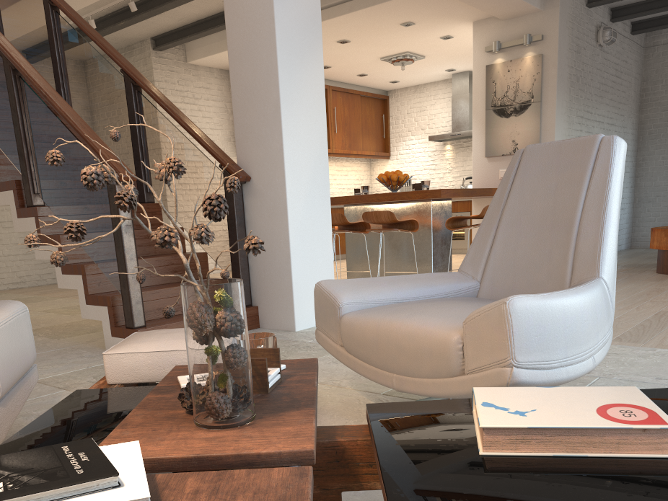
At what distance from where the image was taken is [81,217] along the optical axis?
404 centimetres

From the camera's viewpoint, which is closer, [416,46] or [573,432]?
[573,432]

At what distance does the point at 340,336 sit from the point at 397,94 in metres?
9.98

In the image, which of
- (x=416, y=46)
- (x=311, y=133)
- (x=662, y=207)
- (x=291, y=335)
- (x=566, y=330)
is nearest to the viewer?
(x=566, y=330)

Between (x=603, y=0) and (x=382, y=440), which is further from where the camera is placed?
(x=603, y=0)

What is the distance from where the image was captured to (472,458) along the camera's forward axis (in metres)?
1.06

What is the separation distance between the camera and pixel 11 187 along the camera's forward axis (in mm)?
4487

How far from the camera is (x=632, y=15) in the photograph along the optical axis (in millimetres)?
8392

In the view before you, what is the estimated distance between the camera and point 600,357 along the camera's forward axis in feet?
6.40

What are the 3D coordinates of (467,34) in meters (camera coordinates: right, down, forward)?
(1.64, -2.60, 8.41)

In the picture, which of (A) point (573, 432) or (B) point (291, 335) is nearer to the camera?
(A) point (573, 432)

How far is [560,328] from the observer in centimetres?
176

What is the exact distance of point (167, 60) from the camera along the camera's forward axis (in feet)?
28.8

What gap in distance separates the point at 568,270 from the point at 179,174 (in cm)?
160

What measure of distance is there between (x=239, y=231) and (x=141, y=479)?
3.68 metres

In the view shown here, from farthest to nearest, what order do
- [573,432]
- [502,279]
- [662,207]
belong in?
[662,207] → [502,279] → [573,432]

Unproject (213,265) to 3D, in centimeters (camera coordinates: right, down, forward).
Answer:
(-176, 22, 925)

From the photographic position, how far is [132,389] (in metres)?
1.75

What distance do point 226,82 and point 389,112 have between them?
345 cm

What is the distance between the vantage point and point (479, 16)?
303 inches

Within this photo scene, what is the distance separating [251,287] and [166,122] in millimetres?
1373

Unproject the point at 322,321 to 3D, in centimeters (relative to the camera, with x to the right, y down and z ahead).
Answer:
(-5, 27, 242)

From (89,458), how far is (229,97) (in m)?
9.15
